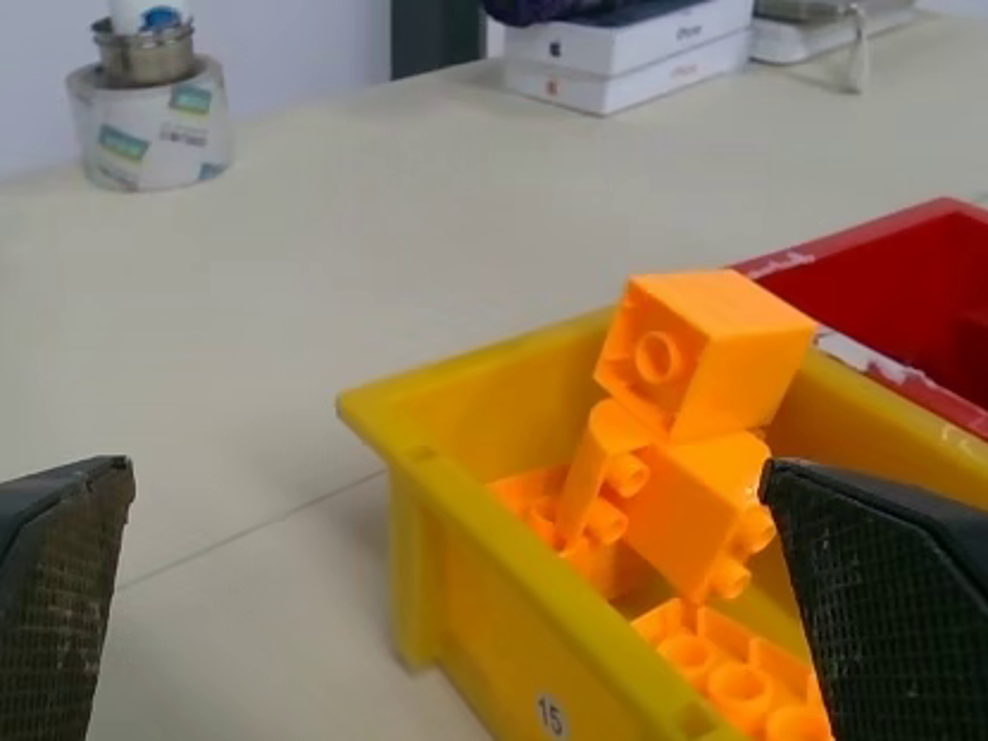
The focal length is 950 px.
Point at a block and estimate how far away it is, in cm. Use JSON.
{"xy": [703, 353], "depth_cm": 21.7}
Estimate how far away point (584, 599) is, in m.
0.18
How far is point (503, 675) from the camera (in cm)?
22.2
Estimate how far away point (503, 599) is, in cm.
20.6
